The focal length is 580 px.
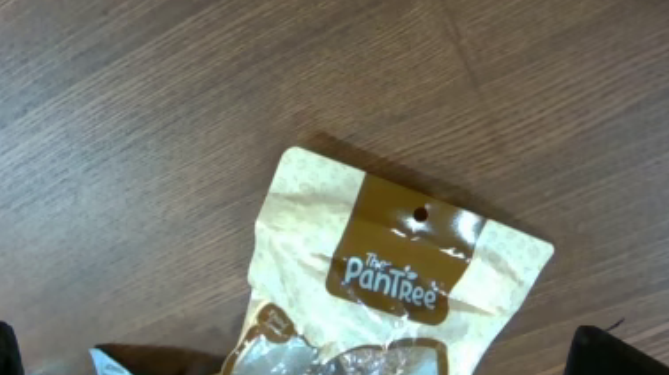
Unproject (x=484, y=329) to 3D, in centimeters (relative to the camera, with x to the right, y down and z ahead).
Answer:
(8.2, 7.8, 33.0)

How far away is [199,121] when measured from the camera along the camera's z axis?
309 millimetres

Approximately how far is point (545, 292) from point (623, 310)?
43mm

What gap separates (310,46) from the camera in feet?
0.967

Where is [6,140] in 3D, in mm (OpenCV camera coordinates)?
(-190, -27, 317)

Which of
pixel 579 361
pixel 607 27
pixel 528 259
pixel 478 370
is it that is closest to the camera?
pixel 579 361

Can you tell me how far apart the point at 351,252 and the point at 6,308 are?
224 mm

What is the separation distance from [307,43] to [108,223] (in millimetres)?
156

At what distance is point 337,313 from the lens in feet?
0.989

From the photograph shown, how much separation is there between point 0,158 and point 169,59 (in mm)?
120

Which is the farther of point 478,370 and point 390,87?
point 478,370

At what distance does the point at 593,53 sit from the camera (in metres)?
0.291

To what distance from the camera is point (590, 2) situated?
283 millimetres

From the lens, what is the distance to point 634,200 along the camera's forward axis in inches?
12.29

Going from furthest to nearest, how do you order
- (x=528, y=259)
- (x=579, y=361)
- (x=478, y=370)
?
(x=478, y=370), (x=528, y=259), (x=579, y=361)

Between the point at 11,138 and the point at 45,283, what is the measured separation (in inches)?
3.60

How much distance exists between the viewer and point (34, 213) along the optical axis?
1.082 feet

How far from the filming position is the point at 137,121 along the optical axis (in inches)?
12.23

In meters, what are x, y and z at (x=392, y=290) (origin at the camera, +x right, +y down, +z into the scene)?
(0.029, 0.052, 0.301)

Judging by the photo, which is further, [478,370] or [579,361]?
[478,370]

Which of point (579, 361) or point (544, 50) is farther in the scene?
point (544, 50)

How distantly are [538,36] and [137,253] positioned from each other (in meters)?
0.251

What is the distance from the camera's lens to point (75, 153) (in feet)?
1.042
